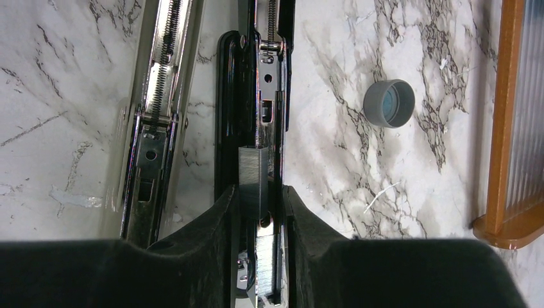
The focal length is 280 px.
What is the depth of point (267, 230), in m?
0.141
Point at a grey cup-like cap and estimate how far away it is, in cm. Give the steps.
Position in the image: (390, 89)
Endpoints: (363, 103), (414, 103)
Apparent size = 414 - 363 = 51 px
Real size ~ 3.7 cm
Depth = focal length * real size / apparent size = 280 * 3.7 / 51 = 20.3 cm
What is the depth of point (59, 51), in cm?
12.0
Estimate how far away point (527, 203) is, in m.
0.299
